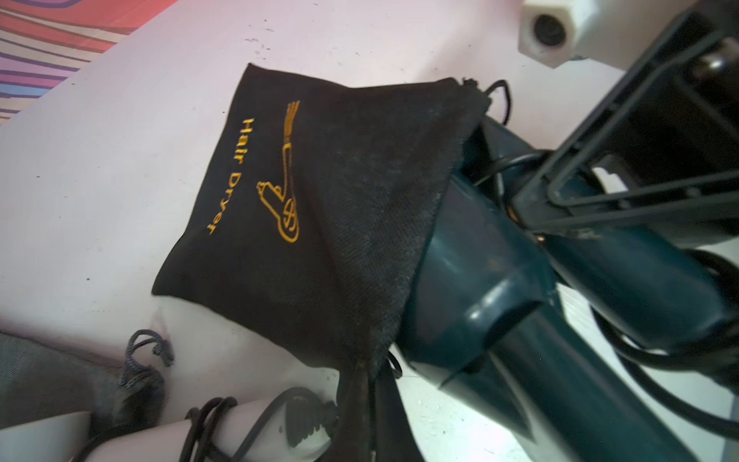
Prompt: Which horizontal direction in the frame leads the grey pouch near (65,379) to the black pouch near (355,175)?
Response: right

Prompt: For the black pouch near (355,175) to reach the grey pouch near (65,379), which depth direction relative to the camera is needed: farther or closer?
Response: farther

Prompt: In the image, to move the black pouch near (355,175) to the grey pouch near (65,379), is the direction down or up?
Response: down

